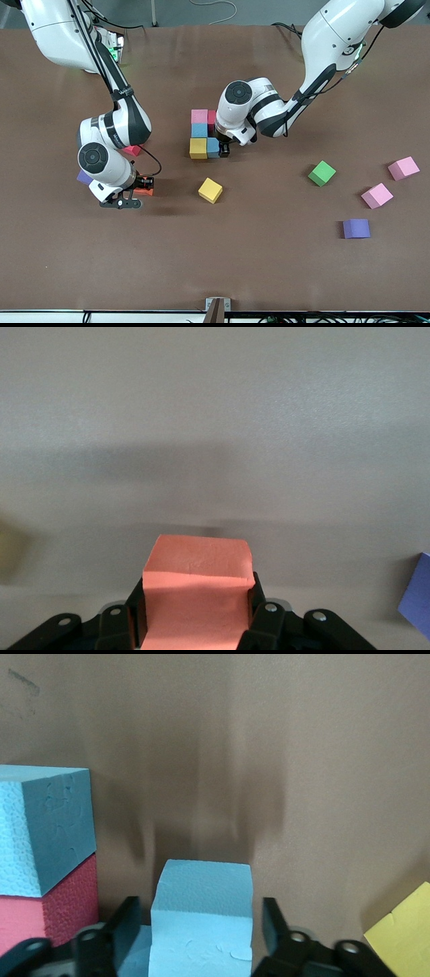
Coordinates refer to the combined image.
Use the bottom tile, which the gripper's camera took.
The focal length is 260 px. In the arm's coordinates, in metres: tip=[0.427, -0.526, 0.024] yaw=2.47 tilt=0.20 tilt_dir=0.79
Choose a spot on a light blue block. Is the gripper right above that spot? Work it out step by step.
Light blue block: at (202, 920)
Going straight down, the gripper lands at: (200, 916)
Gap right in the image ≈ 0.004 m
Gap up in the image ≈ 0.020 m
Image right, in the arm's axes = (cos(yaw), sin(yaw)) = (cos(2.47), sin(2.47)) = (-0.783, 0.622)
Image up, in the arm's axes = (-sin(yaw), cos(yaw)) = (-0.622, -0.783)
Move = gap right × image right + gap up × image up = 0.004 × (-0.783, 0.622) + 0.020 × (-0.622, -0.783) = (-0.016, -0.013) m
Goal = tip + move = (0.427, -0.526) + (-0.016, -0.013) = (0.411, -0.539) m
Length of the move = √((-0.016)² + (-0.013)²) = 0.021 m
Lined up (within 0.02 m)? 0.021 ≥ 0.02, so no
